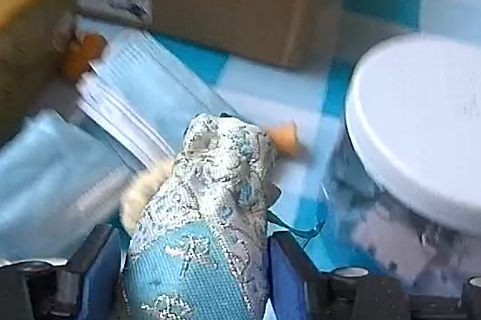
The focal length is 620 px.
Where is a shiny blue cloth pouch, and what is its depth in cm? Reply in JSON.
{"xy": [199, 278], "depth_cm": 11.8}
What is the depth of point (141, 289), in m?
0.12
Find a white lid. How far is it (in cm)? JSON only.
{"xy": [460, 145], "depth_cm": 21.1}
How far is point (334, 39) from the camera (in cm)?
37.9
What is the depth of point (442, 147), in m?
0.21
